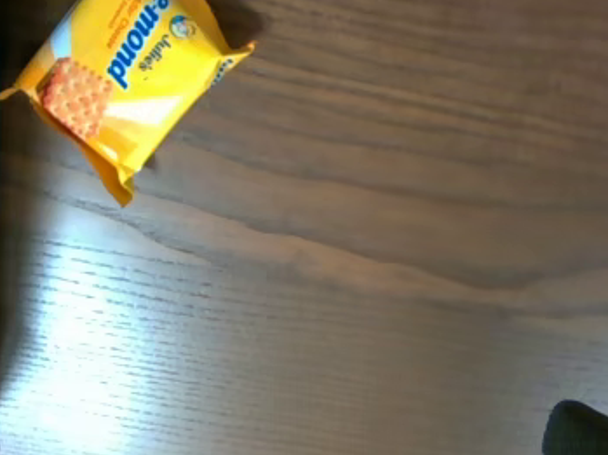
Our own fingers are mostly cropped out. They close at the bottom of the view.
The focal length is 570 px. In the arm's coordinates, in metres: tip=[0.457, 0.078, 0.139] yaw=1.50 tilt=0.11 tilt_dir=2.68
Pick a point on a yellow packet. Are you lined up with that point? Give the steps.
Yellow packet: at (133, 58)
Spot straight below the gripper: (248, 210)
Offset right in the picture ~ -0.038 m
Offset up in the picture ~ 0.060 m
Picture right, in the arm's axes = (cos(yaw), sin(yaw)) = (cos(1.50), sin(1.50)) = (0.071, 0.997)
Picture up, in the arm's axes = (-sin(yaw), cos(yaw)) = (-0.997, 0.071)
Move = offset right * picture right + offset up * picture up = -0.038 * (0.071, 0.997) + 0.060 * (-0.997, 0.071) = (-0.063, -0.034) m
Goal = tip + move = (0.457, 0.078) + (-0.063, -0.034) = (0.394, 0.044) m
Length of the move = sqrt((-0.063)**2 + (-0.034)**2) = 0.072 m
Lined up (within 0.02 m)? 0.072 >= 0.02, so no
